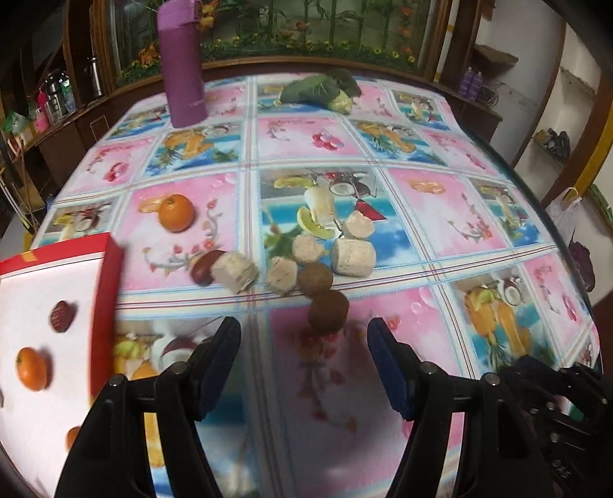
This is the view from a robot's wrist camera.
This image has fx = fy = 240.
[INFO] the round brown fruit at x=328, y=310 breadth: 22 millimeters
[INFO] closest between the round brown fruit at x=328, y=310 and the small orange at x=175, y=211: the round brown fruit
